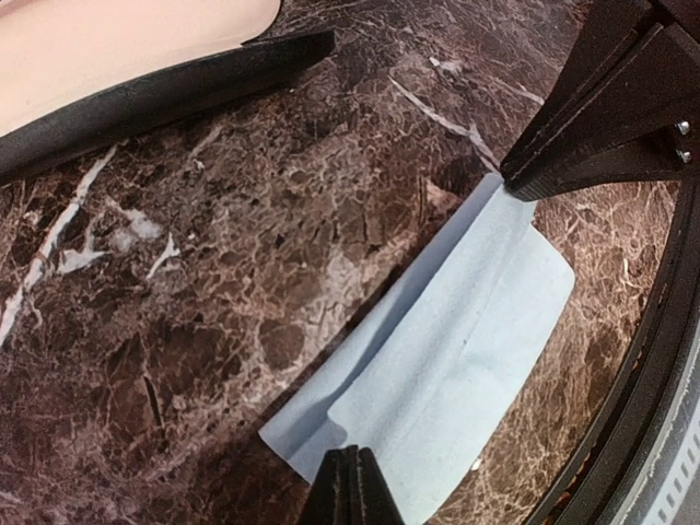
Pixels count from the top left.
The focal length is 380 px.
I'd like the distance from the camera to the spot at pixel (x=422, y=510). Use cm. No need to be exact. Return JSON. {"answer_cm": 12}
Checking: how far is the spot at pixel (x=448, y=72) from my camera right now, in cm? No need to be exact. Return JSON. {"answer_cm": 17}
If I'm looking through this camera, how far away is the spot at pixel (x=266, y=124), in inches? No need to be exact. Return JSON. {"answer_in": 6}
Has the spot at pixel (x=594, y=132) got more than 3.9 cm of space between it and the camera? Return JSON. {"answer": true}
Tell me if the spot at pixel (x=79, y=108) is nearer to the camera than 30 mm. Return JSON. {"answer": false}
